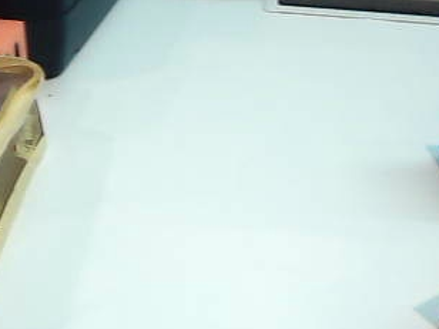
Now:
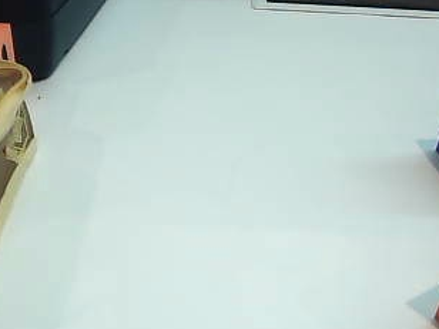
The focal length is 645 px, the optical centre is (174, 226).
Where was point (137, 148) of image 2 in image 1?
[146, 148]
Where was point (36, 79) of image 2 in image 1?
[48, 76]
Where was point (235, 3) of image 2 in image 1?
[248, 5]
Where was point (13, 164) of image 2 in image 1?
[23, 161]
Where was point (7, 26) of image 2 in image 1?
[20, 23]
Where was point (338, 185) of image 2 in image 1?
[347, 190]
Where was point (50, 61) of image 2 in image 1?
[61, 60]
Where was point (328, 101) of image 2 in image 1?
[338, 105]
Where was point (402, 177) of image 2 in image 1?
[411, 182]
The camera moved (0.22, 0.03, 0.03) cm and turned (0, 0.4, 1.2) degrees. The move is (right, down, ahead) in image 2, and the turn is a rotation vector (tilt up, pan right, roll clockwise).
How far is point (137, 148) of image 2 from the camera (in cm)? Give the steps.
Match in image 1: (146, 148)
Lens distortion: small
Without the rotation = (146, 148) rotated by (0, -0.4, -1.2) degrees = (140, 149)
Disparity in x = 140 − 137 = 3 px, too small to triangulate
Estimated depth ≈ 39.2 cm
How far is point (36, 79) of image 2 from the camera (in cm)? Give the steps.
Match in image 1: (48, 76)
Lens distortion: small
Without the rotation = (48, 76) rotated by (0, -0.4, -1.2) degrees = (40, 79)
Disparity in x = 40 − 36 = 4 px, too small to triangulate
Estimated depth ≈ 45.9 cm
